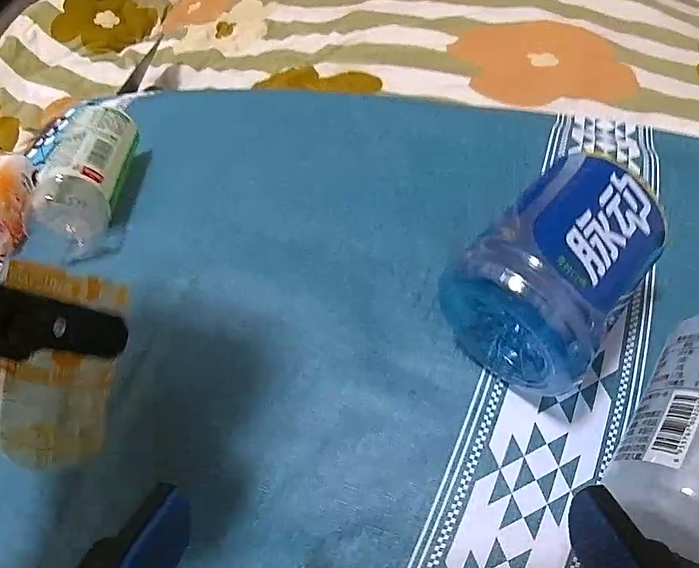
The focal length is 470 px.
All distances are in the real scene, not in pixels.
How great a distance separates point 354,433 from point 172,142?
0.939 ft

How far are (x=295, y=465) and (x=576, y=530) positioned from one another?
0.124 meters

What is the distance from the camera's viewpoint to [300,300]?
23.7 cm

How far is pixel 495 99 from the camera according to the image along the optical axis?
1.953 feet

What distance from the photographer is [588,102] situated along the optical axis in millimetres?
559

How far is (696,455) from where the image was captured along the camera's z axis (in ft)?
0.340

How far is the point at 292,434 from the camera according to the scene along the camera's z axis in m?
0.197

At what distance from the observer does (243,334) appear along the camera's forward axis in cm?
23.3

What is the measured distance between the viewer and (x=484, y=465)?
171mm

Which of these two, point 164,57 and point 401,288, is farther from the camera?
point 164,57

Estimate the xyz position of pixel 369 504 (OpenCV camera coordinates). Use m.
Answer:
(0.007, 0.087, 0.173)

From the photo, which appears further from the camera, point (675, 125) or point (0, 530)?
point (675, 125)

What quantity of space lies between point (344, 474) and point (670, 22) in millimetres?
1017

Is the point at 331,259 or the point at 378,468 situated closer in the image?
the point at 378,468

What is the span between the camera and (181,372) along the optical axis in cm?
22.8

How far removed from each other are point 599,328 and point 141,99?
46.2 centimetres

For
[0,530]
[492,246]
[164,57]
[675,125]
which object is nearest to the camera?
[492,246]

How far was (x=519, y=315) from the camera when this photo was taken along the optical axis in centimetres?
14.8

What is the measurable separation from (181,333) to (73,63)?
3.752 feet

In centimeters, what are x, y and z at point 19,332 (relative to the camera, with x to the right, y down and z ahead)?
(-10.0, 1.0, 11.6)

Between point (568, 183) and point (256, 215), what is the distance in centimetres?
18.0

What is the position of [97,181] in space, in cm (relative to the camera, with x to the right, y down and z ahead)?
(-16.9, -7.5, 28.2)

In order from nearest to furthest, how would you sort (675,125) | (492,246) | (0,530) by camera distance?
(492,246), (0,530), (675,125)
